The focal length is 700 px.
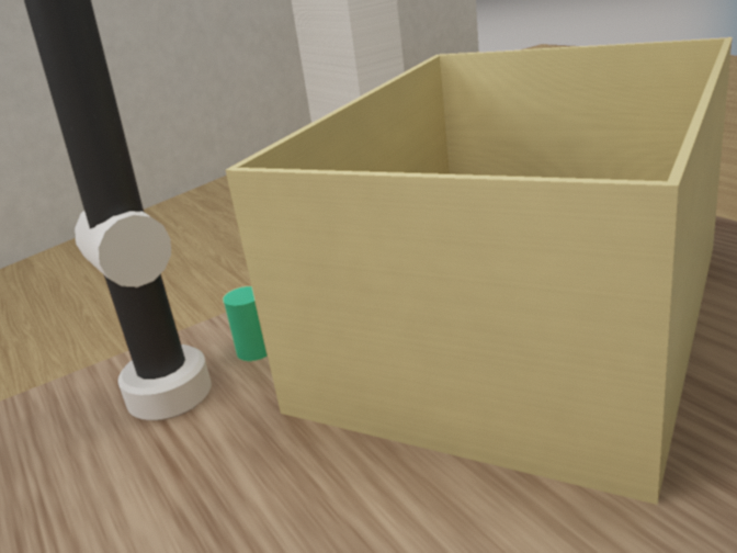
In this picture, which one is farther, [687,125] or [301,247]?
[687,125]

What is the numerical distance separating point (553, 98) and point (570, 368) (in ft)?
1.365

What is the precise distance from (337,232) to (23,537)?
0.322 meters

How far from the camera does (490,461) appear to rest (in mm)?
517

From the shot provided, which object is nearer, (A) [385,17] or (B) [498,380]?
(B) [498,380]

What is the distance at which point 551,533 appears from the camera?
45.5cm

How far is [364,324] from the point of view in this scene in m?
0.514

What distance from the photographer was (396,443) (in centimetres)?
55.2

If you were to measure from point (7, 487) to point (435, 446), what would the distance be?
34.8cm

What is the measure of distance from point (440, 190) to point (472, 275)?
6.0 centimetres

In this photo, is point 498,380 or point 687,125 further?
point 687,125

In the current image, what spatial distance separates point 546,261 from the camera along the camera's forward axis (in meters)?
0.424

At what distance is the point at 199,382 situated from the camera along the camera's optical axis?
0.625m

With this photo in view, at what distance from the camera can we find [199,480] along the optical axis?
1.778 ft

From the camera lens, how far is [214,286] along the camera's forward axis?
2.828 m

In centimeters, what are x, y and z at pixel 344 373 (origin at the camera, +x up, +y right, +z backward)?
(-7.5, -1.8, -54.7)

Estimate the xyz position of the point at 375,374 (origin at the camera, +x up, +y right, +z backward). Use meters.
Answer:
(-0.074, 0.005, -0.532)
